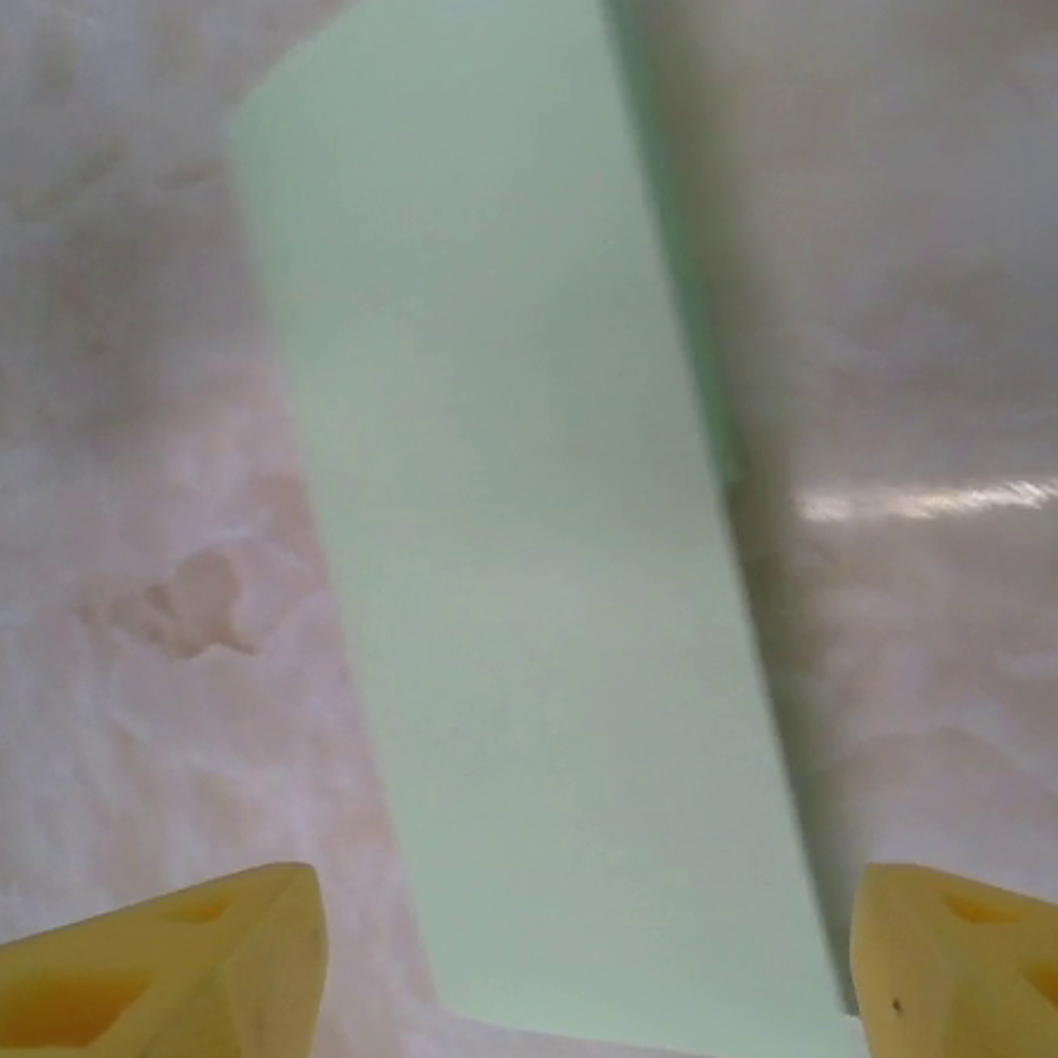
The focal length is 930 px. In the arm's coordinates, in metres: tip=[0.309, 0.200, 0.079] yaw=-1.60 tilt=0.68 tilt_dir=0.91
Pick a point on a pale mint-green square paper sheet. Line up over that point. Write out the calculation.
Pale mint-green square paper sheet: at (446, 185)
Spot straight below the gripper: (816, 751)
Error right in the image: about -0.072 m
Error up in the image: about 0.100 m
Image right, in the arm's axes = (cos(yaw), sin(yaw)) = (cos(-1.60), sin(-1.60)) = (-0.029, -1.000)
Image up, in the arm's axes = (-sin(yaw), cos(yaw)) = (1.000, -0.029)
Move = error right * image right + error up * image up = -0.072 * (-0.029, -1.000) + 0.100 * (1.000, -0.029) = (0.102, 0.069) m
Target = tip + move = (0.309, 0.200) + (0.102, 0.069) = (0.411, 0.269) m
Distance to move = sqrt(0.102^2 + 0.069^2) = 0.123 m
Lined up already (within 0.02 m)? 0.123 >= 0.02, so no
